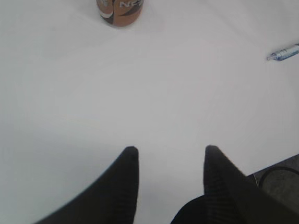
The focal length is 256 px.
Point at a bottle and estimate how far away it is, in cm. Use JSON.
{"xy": [121, 2], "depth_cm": 28.1}
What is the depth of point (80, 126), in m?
0.309
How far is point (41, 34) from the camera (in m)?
0.318
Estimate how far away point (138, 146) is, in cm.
32.1
